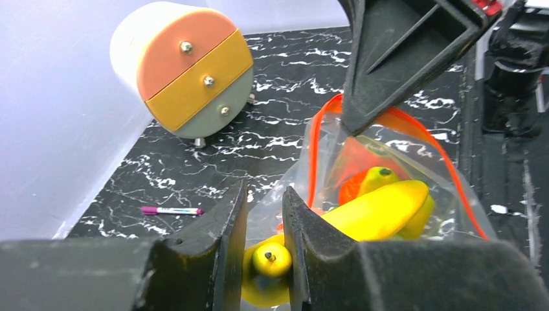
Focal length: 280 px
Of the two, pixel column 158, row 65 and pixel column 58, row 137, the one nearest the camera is pixel column 158, row 65.
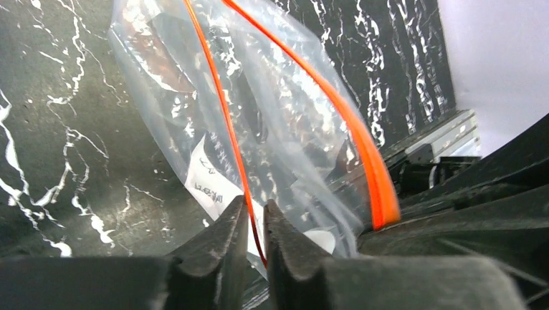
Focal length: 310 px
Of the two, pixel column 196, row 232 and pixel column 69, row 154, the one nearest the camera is pixel column 69, row 154.
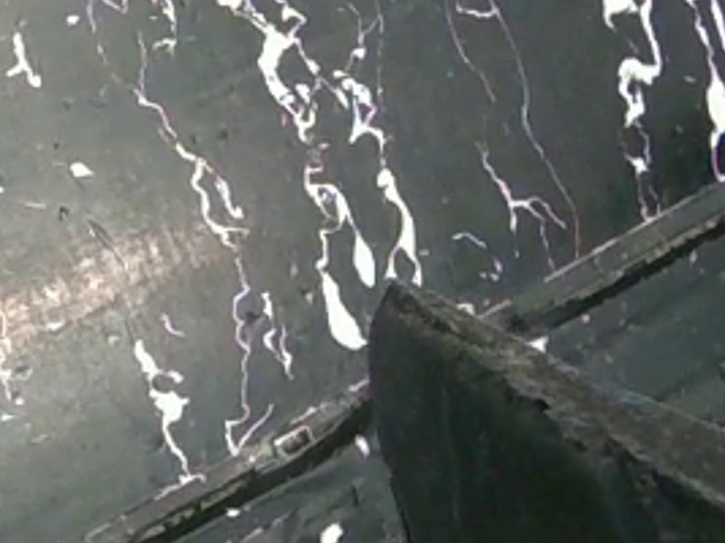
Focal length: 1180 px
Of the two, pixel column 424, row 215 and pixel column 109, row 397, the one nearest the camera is pixel column 109, row 397.
